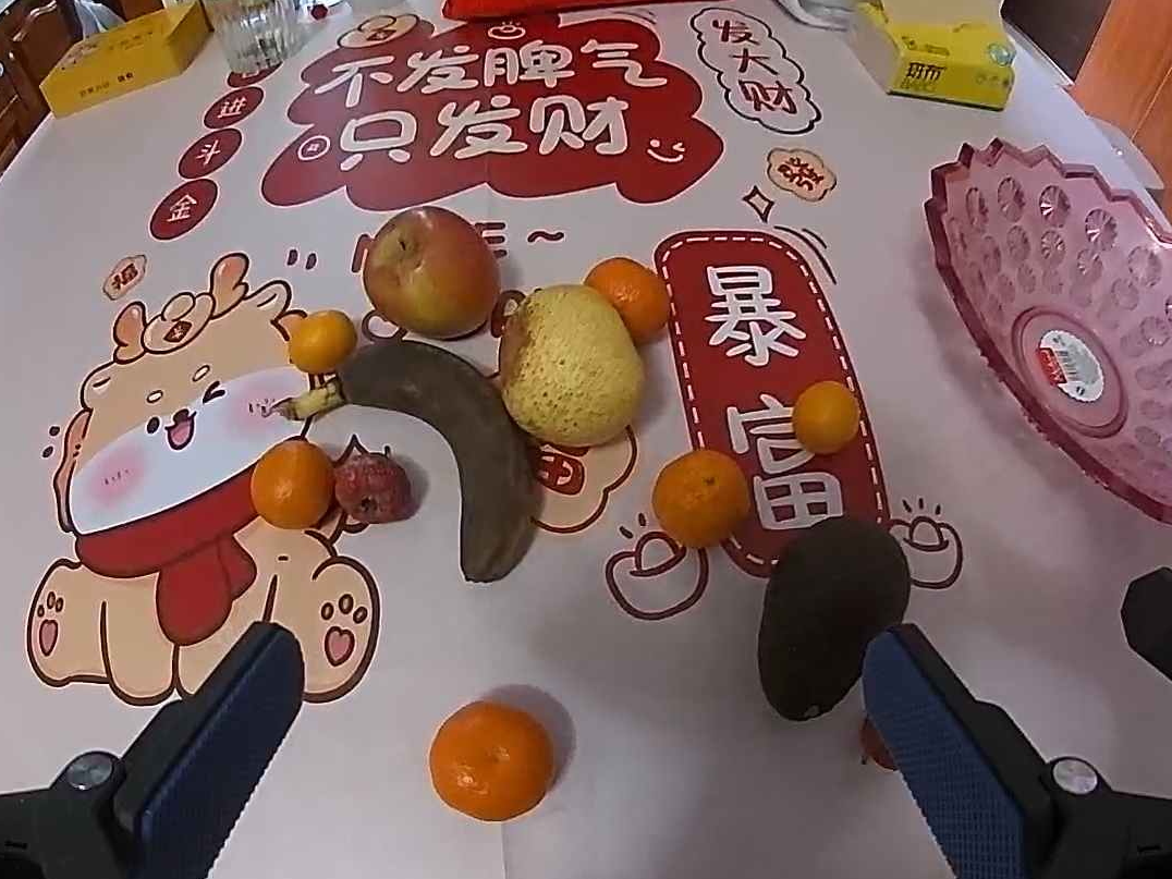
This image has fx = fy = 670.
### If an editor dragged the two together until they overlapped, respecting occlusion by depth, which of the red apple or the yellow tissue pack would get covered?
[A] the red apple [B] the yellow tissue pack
B

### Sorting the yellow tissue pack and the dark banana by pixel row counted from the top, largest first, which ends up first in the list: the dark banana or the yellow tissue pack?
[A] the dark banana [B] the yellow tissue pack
A

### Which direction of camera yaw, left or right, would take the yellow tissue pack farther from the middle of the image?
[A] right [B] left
B

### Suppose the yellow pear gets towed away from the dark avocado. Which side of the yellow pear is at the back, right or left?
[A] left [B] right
B

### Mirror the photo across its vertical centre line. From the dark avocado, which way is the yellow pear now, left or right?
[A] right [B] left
A

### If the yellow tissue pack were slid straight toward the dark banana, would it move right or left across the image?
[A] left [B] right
A

